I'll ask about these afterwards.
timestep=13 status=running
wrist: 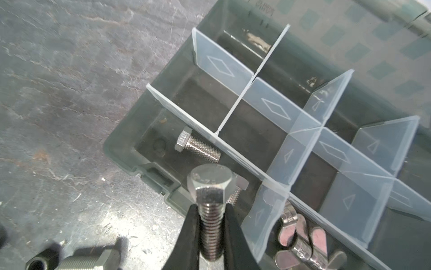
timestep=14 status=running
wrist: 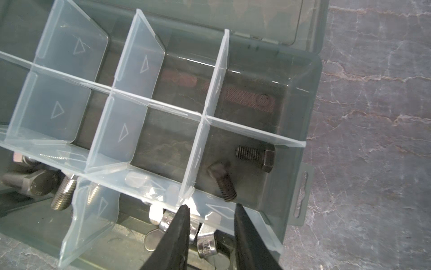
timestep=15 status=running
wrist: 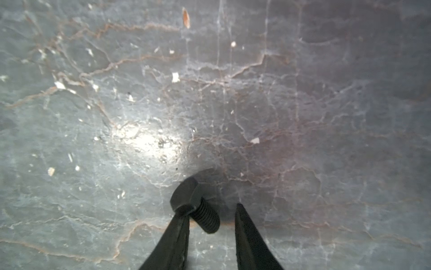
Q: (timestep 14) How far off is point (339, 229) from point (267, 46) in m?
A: About 0.173 metres.
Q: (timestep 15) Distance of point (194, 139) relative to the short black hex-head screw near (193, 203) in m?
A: About 0.033 metres.
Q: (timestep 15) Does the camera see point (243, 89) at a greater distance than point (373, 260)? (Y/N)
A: N.
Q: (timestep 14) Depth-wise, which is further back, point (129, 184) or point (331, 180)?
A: Point (331, 180).
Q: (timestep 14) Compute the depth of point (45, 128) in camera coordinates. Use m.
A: About 0.141 metres.
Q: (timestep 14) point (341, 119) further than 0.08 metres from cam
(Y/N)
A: Y.
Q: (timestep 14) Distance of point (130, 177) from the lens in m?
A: About 0.131 metres.
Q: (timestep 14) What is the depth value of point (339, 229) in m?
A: About 0.144 metres.
